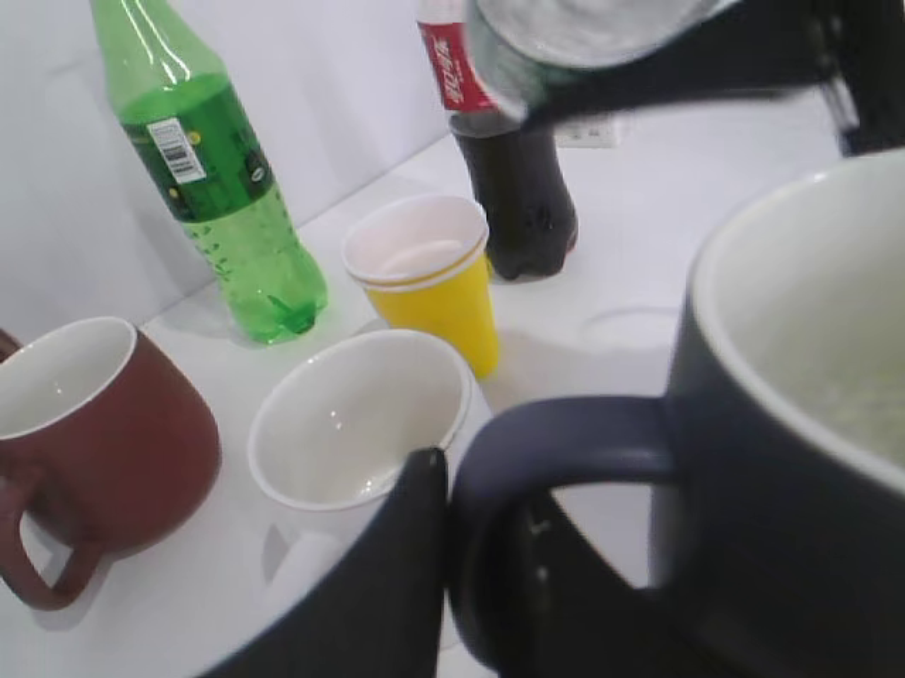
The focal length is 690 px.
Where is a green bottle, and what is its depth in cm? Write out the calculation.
Location: (171, 95)
Endpoints: (158, 186), (255, 137)
Size in the image = √((255 − 158)² + (186 − 137)²) = 109 px
True size ≈ 5.7 cm
Distance = focal length × true size / size in the image = 690 × 5.7 / 109 = 36.1 cm
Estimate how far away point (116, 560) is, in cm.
32.9
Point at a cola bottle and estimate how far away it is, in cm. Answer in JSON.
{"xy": [514, 163], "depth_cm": 37.2}
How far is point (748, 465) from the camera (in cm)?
8.1
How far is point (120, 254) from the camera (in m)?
0.478
